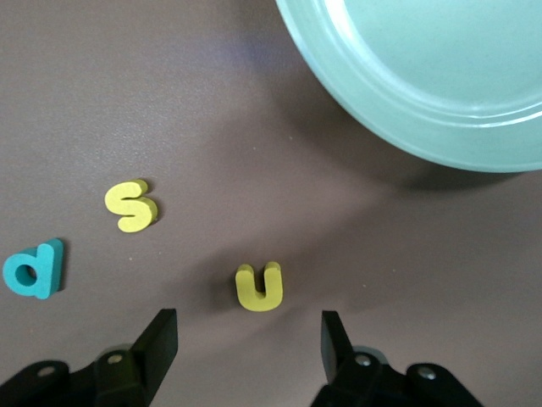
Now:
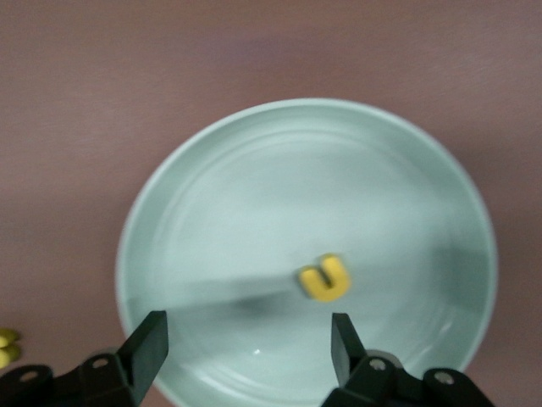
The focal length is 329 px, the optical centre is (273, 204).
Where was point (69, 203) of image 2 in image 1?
out of view
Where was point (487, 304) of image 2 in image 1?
out of view
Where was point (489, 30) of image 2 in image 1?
out of view
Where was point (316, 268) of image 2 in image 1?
out of view
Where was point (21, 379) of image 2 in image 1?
on the gripper
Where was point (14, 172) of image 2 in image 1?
out of view
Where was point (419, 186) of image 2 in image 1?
out of view
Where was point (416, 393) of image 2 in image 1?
on the gripper
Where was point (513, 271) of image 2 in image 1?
out of view
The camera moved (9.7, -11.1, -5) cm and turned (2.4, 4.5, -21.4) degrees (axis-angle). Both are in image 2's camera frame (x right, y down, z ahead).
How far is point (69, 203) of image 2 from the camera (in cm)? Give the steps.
Same point in image 1: out of view, so can't triangulate
Estimated depth ≈ 19.1 cm
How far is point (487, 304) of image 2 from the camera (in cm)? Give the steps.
Same point in image 1: out of view, so can't triangulate
Estimated depth ≈ 17.4 cm
